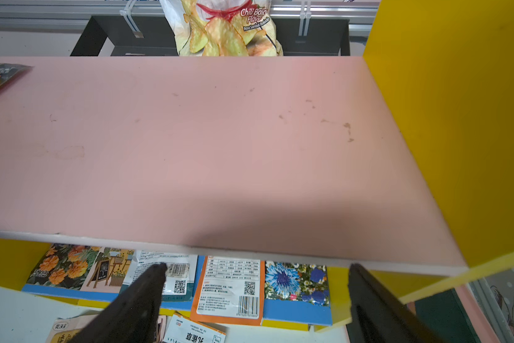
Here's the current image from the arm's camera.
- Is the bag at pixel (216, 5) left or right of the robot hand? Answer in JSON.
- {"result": "left"}
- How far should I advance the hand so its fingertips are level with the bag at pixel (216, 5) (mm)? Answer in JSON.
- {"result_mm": 228}
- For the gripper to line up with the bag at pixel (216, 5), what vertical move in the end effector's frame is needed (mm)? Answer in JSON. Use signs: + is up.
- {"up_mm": 125}
